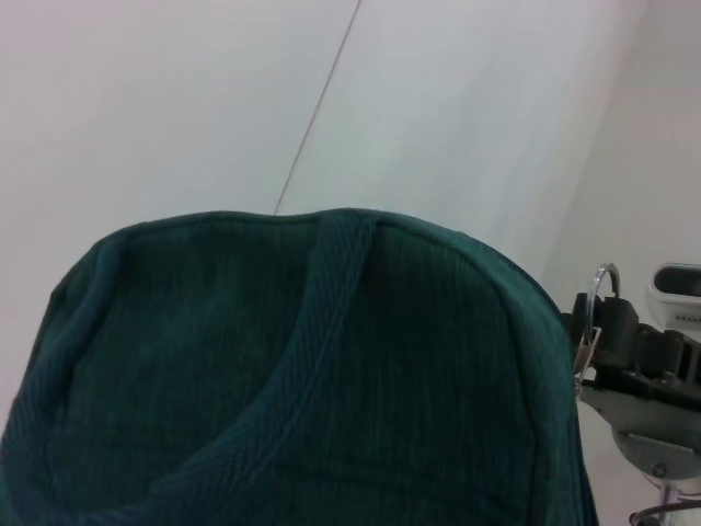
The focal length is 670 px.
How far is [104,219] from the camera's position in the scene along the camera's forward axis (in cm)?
48.9

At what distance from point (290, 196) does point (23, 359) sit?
28.5cm

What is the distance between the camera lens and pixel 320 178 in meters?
0.686

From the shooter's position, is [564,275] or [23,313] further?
[564,275]

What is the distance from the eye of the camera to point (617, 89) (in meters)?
1.512

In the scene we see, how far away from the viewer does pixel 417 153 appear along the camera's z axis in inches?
32.94

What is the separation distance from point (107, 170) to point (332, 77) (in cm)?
26.1

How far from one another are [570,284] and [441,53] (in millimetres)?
846

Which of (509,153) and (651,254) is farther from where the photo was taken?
(651,254)

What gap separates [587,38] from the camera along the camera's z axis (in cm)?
122.1

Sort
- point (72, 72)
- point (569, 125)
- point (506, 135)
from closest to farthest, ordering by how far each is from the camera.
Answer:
point (72, 72), point (506, 135), point (569, 125)

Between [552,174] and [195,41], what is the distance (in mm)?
970

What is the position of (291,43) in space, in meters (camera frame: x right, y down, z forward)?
(-0.045, -0.196, 0.589)

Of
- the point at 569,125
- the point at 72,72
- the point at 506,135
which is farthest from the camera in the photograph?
the point at 569,125

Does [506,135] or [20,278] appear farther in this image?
[506,135]

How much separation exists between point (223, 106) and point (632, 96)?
4.068ft

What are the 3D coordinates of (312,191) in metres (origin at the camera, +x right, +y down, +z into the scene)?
(-0.031, -0.077, 0.682)

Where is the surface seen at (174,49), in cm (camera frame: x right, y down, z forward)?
(-12.3, -15.8, 49.1)

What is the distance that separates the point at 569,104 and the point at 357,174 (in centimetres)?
68.9

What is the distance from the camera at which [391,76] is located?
733 millimetres

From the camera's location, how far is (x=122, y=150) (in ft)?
1.578

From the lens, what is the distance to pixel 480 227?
109.2cm

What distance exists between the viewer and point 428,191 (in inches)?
35.22
